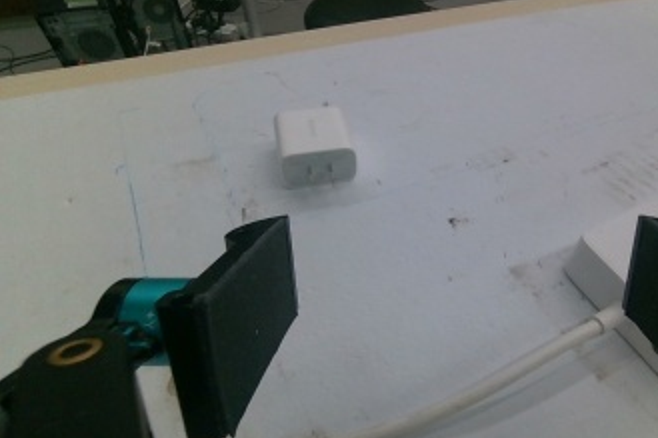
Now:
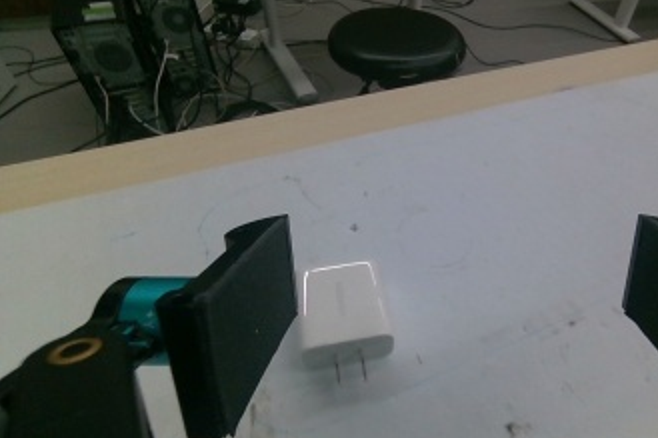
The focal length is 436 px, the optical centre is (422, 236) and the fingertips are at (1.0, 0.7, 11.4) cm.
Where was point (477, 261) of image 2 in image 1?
[428, 123]
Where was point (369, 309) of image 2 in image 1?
[336, 132]
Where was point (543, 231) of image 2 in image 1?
[484, 105]
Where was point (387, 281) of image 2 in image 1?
[352, 135]
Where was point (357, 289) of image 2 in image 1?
[326, 122]
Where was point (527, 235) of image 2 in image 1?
[470, 107]
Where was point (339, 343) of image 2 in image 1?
[311, 153]
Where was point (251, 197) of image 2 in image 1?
[236, 85]
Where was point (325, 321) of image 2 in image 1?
[299, 140]
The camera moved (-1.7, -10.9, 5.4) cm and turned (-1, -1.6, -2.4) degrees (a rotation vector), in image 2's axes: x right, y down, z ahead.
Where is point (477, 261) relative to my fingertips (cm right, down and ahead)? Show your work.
Match in image 1: (428, 123)
Lens distortion: small
Without the rotation = (428, 123) rotated by (1, 1.6, 2.4) degrees = (445, 115)
Parallax in y = 115 - 261 = -146 px
Pixels from centre = 115 - 236 = -121 px
Depth = (focal length × move down - pixels from centre × move ahead) / parallax = (436 × (-10.9) - (-121) × 5.4) / (-146) = (-4752.4 - (-653.4)) / (-146) = -4099 / (-146) = 28.1 cm
Right of the camera = (x - centre x) × depth / focal length = (477 - 422) × 28.1 / 436 = 3.5 cm
Down from the camera = (y - centre y) × depth / focal length = (261 - 236) × 28.1 / 436 = 1.6 cm
From the fingertips = (right, down, depth) - fingertips = (3.5, 1.6, 28.1) - (1.0, 0.7, 11.4) = (2.5, 0.9, 16.7) cm
Would the fingertips close on that exact spot? no
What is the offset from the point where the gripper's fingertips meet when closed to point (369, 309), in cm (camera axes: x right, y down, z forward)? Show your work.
Match in image 1: (336, 132)
Lens distortion: small
Without the rotation = (336, 132) rotated by (1, 1.6, 2.4) degrees = (353, 121)
Parallax in y = 121 - 309 = -188 px
Pixels from centre = 121 - 236 = -115 px
Depth = (focal length × move down - pixels from centre × move ahead) / parallax = (436 × (-10.9) - (-115) × 5.4) / (-188) = (-4752.4 - (-621)) / (-188) = -4131.4 / (-188) = 22.0 cm
Right of the camera = (x - centre x) × depth / focal length = (369 - 422) × 22.0 / 436 = -2.7 cm
Down from the camera = (y - centre y) × depth / focal length = (309 - 236) × 22.0 / 436 = 3.7 cm
From the fingertips = (right, down, depth) - fingertips = (-2.7, 3.7, 22.0) - (1.0, 0.7, 11.4) = (-3.7, 3.0, 10.6) cm
Would the fingertips close on that exact spot? no
